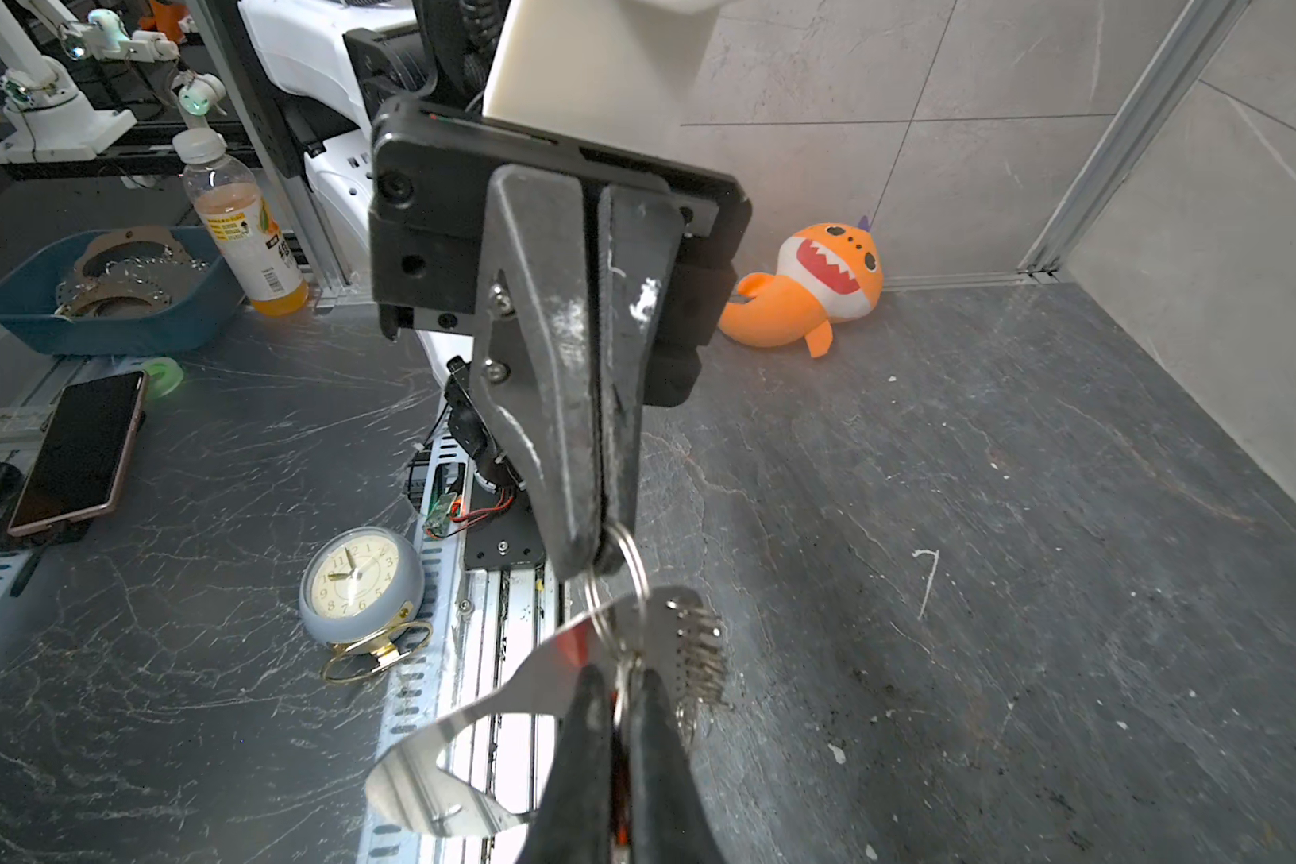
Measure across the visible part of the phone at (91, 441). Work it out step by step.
Physical size ≈ 15.6 cm
Edges: (57, 523), (120, 374)
Size in pixels = √((120 − 57)² + (523 − 374)²) = 162 px
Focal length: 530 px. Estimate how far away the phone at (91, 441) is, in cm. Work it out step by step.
Distance from the camera = focal length × physical size ÷ size in pixels = 530 × 15.6 ÷ 162 = 51.0 cm
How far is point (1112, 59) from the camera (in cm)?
62.3
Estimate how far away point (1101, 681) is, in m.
0.414
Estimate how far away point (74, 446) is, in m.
0.505
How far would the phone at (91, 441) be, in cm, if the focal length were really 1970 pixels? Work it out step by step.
Distance from the camera = focal length × physical size ÷ size in pixels = 1970 × 15.6 ÷ 162 = 189.7 cm
